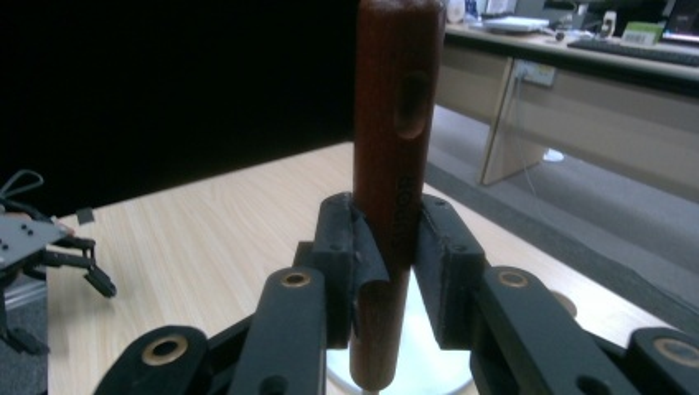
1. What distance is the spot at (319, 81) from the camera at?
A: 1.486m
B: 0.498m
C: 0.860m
A
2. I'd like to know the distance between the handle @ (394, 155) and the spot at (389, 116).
0.009m
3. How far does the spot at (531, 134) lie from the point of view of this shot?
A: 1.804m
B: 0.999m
A
